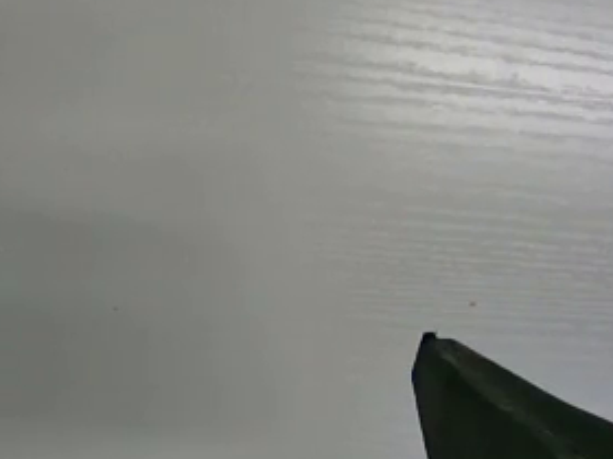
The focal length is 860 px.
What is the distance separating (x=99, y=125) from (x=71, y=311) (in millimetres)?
59

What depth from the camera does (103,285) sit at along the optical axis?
261 millimetres

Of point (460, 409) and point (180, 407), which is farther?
point (180, 407)

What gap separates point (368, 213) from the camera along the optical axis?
26.7cm

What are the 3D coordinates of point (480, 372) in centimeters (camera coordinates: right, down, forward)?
(2.4, 2.0, 12.4)

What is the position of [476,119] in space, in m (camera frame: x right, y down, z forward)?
(0.050, -0.033, 0.265)

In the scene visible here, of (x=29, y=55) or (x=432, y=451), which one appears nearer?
(x=432, y=451)

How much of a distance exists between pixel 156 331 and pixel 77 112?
72mm

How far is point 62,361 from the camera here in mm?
264

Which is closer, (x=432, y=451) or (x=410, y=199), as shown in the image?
(x=432, y=451)

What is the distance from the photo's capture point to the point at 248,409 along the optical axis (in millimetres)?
274

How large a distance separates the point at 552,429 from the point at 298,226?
16.9 centimetres

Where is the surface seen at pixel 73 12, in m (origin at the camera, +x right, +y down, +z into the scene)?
(-0.069, -0.064, 0.246)

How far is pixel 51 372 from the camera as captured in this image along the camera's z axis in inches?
10.41

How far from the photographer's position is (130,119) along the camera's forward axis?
254 millimetres

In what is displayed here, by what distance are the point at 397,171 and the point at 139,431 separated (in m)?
0.116

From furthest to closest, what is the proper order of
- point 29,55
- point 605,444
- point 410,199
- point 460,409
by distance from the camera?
point 410,199, point 29,55, point 460,409, point 605,444

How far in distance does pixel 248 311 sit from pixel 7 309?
0.075 meters

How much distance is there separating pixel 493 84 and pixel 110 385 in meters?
0.150

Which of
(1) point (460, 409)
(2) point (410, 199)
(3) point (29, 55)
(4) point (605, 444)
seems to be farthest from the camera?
(2) point (410, 199)

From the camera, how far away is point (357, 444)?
0.917 feet

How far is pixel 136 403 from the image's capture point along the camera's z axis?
269mm

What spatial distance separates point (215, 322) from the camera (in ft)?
0.877
